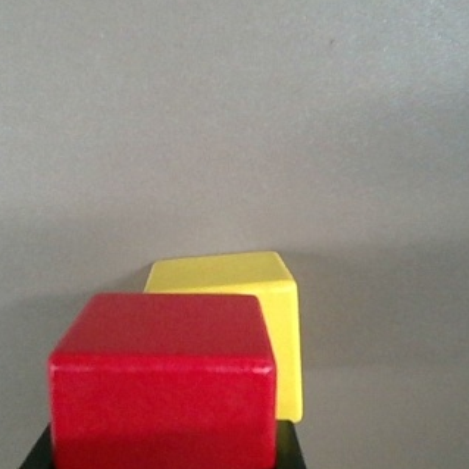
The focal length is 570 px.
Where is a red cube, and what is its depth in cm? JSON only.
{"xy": [163, 380], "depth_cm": 12.0}
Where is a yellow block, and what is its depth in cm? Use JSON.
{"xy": [258, 274], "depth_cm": 20.4}
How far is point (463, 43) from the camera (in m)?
0.215
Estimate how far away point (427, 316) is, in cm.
23.7
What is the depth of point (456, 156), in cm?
22.3
